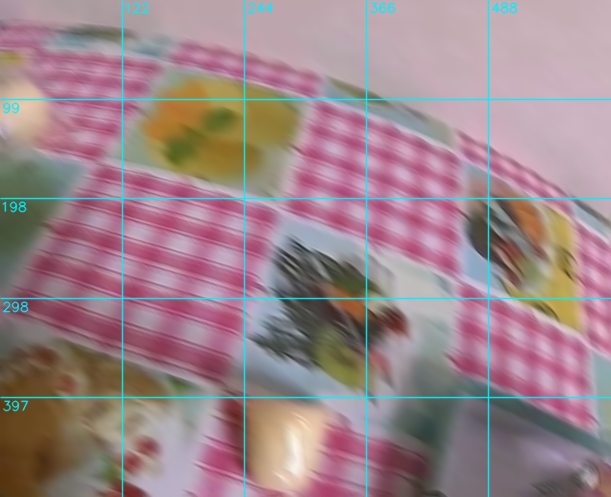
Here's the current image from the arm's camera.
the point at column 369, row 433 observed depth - 22.4 centimeters
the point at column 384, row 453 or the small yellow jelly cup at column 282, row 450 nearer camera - the small yellow jelly cup at column 282, row 450
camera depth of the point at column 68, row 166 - 28.5 centimeters
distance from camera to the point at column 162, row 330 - 22.8 centimeters
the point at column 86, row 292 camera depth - 23.0 centimeters
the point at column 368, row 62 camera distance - 39.2 centimeters
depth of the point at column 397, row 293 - 28.6 centimeters
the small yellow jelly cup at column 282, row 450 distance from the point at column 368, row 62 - 32.9 centimeters
